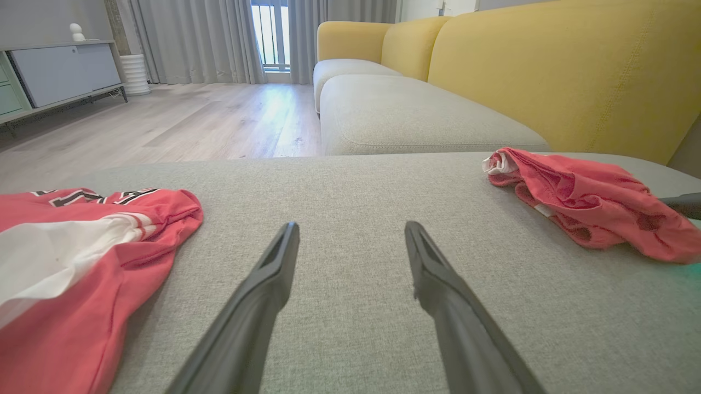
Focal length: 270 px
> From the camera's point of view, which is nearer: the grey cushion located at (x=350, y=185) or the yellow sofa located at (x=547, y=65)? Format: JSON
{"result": "grey cushion"}
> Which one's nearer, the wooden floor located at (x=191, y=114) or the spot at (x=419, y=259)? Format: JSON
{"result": "spot at (x=419, y=259)"}
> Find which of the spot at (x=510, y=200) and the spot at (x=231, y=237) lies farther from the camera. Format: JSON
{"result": "spot at (x=510, y=200)"}
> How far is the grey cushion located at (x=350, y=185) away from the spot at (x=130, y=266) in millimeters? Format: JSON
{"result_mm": 215}
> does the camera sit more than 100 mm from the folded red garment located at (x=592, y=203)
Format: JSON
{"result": true}
